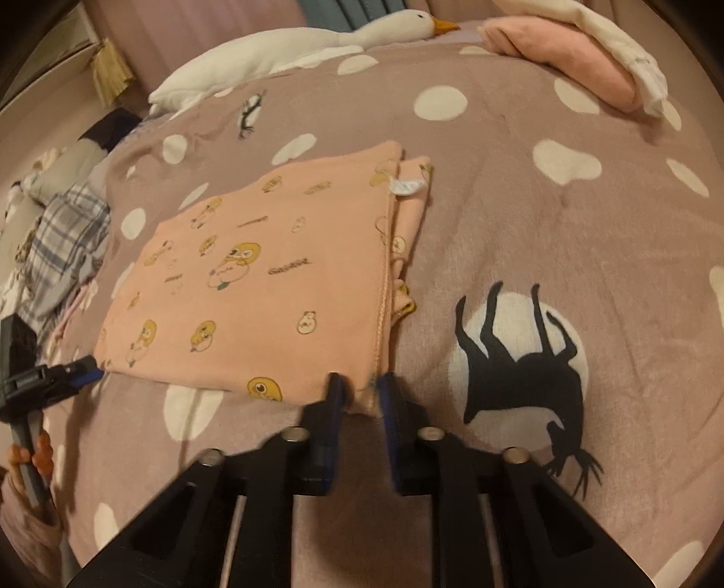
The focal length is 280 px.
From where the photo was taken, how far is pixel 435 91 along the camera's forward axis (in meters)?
0.263

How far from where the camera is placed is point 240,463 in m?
0.066

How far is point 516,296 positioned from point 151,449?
0.248m

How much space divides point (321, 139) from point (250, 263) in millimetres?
221

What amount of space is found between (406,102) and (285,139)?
0.593 feet

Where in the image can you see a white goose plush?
(294, 50)

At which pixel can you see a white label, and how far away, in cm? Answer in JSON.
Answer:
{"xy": [407, 186], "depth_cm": 17.2}

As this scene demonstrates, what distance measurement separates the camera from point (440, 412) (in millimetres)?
105

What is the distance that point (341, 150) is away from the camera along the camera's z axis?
0.904 ft

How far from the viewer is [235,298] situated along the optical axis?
0.171m

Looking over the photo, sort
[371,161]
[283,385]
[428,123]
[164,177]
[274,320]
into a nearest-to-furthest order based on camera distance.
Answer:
1. [283,385]
2. [274,320]
3. [371,161]
4. [428,123]
5. [164,177]

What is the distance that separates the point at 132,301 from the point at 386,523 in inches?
12.32

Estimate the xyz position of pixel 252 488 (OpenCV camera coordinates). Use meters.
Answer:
(-0.026, 0.042, 0.053)

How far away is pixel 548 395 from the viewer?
0.307 feet

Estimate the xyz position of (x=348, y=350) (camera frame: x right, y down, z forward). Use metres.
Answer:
(-0.006, 0.018, 0.127)

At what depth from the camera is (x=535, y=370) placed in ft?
0.328

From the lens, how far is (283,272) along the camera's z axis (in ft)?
0.558

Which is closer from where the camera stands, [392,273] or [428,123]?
[392,273]
